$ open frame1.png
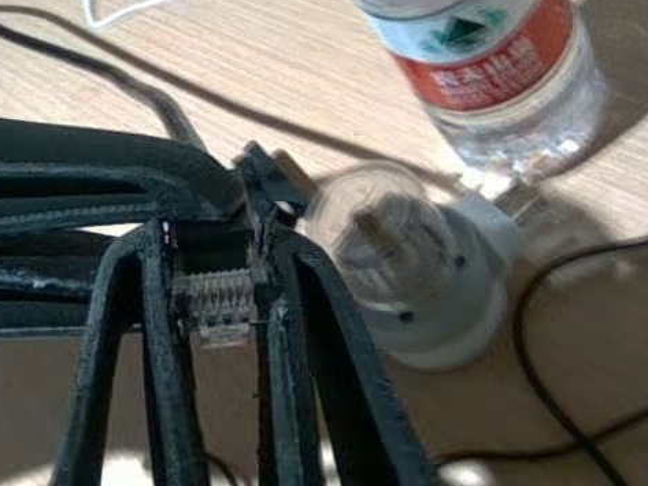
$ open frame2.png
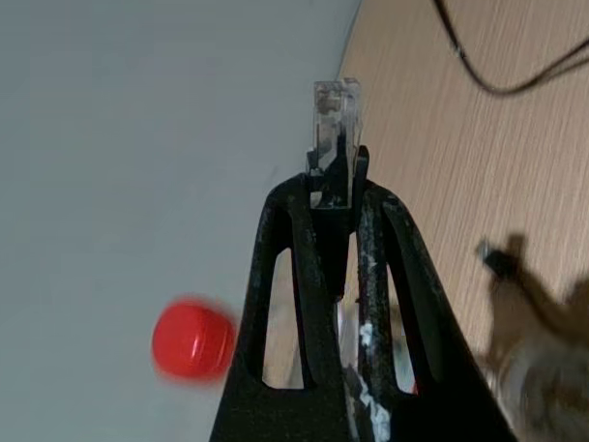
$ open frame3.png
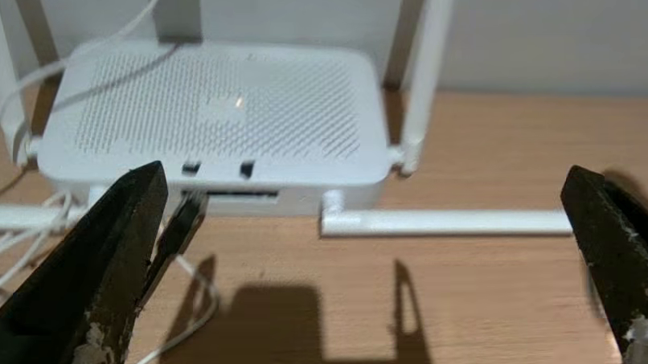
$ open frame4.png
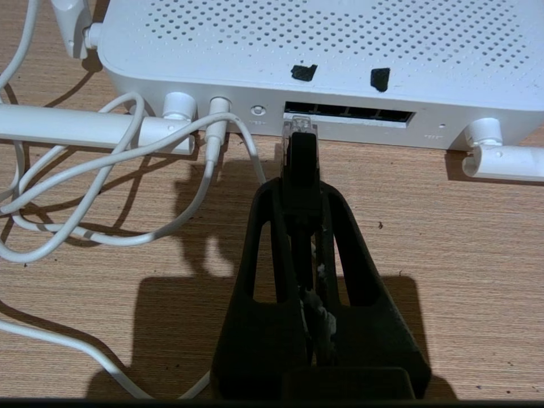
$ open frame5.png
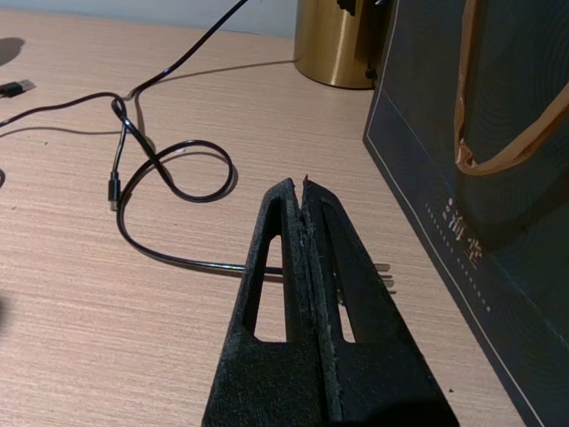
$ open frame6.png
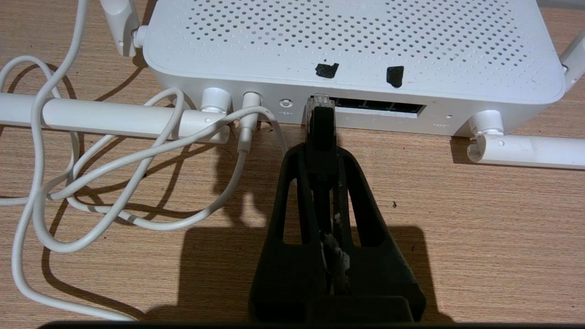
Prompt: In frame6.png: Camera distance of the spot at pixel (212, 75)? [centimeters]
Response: 13.0 cm

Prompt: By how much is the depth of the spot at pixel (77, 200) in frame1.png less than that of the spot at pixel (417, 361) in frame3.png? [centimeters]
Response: 16.4 cm

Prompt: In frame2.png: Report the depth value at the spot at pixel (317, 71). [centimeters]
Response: 59.4 cm

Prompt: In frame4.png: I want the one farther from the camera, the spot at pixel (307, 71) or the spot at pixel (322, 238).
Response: the spot at pixel (307, 71)

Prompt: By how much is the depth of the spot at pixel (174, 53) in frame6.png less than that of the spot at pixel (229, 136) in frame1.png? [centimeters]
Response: 34.6 cm

